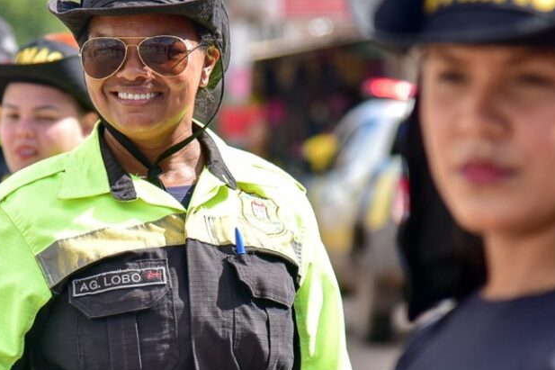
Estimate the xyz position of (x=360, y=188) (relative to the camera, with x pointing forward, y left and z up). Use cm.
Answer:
(1542, -71, -3)

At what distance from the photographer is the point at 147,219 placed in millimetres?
3237

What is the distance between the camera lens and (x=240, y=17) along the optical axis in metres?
46.8

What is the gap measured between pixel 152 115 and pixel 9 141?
132 cm

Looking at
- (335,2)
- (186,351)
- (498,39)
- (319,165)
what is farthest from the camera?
(335,2)

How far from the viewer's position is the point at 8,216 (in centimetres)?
327

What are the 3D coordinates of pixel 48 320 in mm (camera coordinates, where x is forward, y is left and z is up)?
(3198, 417, -247)

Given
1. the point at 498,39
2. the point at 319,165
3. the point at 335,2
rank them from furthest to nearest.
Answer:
the point at 335,2 > the point at 319,165 > the point at 498,39

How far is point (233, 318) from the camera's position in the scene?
3.20m

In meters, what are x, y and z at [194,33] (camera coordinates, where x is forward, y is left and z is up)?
(3.38, 0.16, 0.29)

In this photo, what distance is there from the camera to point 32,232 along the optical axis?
3.20 metres

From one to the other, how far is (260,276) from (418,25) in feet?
4.24

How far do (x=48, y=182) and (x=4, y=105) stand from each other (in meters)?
1.35

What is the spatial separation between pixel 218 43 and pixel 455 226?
134cm

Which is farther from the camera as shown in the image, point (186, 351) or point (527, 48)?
point (186, 351)

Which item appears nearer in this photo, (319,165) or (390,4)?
(390,4)

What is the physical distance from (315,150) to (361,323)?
2454 mm

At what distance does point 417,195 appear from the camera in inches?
90.2

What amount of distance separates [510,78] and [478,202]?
0.45ft

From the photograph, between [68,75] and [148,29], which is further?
[68,75]

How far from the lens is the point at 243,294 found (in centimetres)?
324

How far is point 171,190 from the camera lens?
10.9 ft

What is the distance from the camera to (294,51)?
28.7 meters
